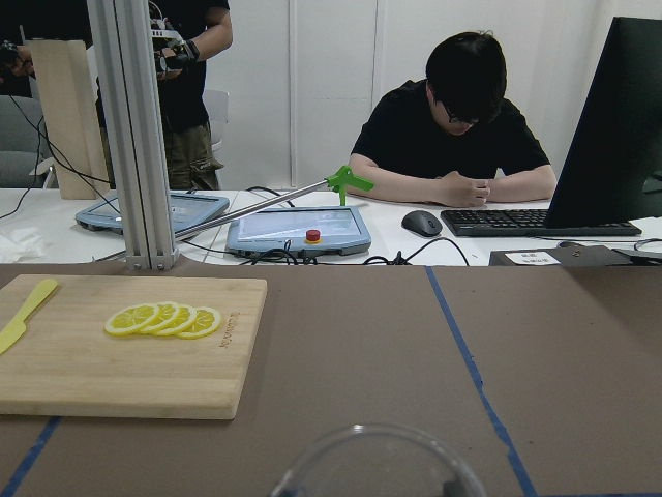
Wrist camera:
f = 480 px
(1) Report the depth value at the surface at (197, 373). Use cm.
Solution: Roughly 45.9 centimeters.
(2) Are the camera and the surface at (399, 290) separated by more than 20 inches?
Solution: Yes
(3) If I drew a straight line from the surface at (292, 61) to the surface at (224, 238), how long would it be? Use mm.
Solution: Close to 1627 millimeters.
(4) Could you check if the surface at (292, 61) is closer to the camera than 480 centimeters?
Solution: Yes
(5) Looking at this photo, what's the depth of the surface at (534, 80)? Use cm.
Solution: Its depth is about 250.1 centimeters.
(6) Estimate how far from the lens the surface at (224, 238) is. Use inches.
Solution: About 41.5 inches.
